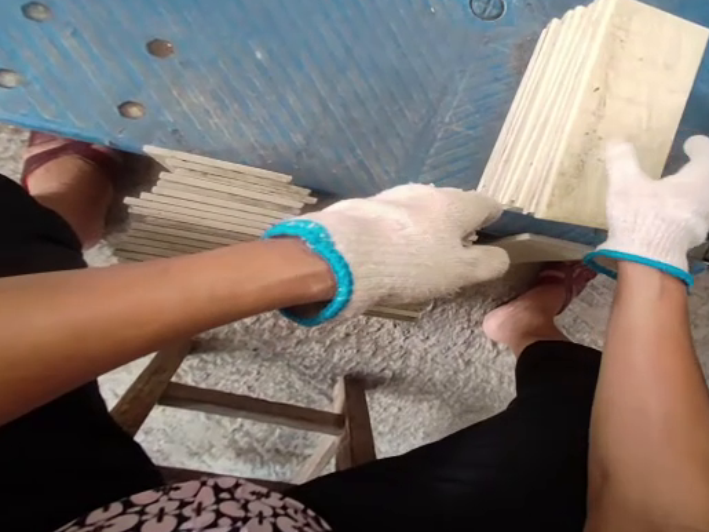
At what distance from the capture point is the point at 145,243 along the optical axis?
1.333ft

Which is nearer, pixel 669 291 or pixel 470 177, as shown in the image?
pixel 669 291

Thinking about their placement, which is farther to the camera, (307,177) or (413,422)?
(413,422)

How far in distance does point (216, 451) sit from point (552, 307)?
536 millimetres

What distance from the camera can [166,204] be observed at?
394mm

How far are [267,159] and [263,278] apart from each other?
267mm

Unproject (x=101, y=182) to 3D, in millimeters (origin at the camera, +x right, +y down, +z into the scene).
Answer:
(-268, -124, 553)

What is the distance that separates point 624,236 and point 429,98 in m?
0.253

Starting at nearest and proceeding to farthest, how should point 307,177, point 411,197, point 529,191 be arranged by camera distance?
point 411,197 → point 529,191 → point 307,177

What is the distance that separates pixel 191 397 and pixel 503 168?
0.468m

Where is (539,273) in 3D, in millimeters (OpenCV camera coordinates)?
(280, 19, 688)

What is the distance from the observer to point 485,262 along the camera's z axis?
0.247m

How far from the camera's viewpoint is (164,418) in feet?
2.487

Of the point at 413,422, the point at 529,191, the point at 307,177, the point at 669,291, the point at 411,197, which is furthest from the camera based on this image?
the point at 413,422

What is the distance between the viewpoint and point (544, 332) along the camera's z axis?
637 millimetres

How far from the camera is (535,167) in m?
0.360

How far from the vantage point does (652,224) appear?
0.885ft

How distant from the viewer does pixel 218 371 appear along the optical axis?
28.70 inches

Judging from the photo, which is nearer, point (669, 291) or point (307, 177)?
point (669, 291)

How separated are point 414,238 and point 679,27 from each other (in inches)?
13.70

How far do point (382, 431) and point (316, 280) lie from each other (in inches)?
27.33

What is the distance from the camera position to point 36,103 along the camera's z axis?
1.279ft

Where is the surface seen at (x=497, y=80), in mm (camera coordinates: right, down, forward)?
(140, -241, 412)
